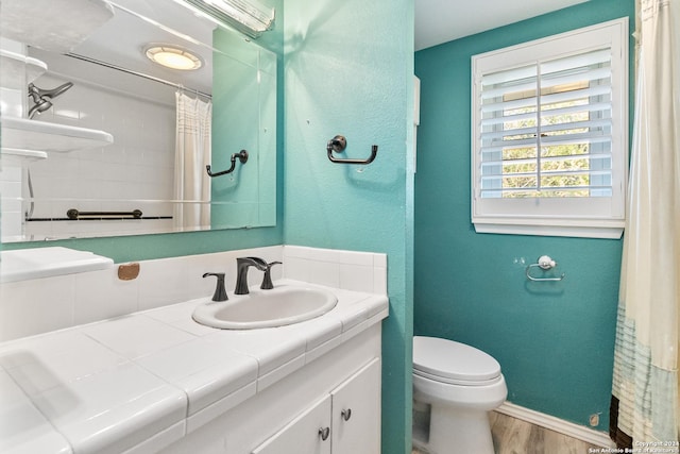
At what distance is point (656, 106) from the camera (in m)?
1.30

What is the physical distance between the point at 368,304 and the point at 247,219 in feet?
2.06

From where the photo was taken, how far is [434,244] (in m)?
2.14

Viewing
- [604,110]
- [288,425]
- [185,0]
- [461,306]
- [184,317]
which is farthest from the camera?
[461,306]

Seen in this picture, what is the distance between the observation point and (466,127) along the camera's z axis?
2002 millimetres

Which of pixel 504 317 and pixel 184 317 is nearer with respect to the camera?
pixel 184 317

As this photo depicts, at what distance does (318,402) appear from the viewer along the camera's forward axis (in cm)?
88

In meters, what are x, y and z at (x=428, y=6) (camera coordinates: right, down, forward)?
(0.47, -1.17, 1.74)

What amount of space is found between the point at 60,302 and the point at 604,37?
2460 mm

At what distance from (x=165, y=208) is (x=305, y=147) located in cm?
63

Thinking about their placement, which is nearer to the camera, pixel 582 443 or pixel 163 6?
pixel 163 6

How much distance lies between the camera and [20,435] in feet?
1.47

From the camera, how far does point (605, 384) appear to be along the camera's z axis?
5.42 feet

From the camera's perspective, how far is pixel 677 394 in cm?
123

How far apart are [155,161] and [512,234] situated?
1800 millimetres

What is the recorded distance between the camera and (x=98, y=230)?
3.11 ft

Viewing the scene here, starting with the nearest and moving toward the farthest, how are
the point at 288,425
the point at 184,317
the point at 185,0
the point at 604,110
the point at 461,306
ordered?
1. the point at 288,425
2. the point at 184,317
3. the point at 185,0
4. the point at 604,110
5. the point at 461,306

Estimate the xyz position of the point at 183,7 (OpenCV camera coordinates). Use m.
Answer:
(-0.55, -0.77, 1.15)

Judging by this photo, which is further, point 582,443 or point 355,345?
point 582,443

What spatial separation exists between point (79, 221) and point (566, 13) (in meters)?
2.37

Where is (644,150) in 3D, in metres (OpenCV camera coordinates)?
(1.24, -0.31, 1.34)

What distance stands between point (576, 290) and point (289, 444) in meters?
1.65

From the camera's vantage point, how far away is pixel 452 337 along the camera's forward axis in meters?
2.09
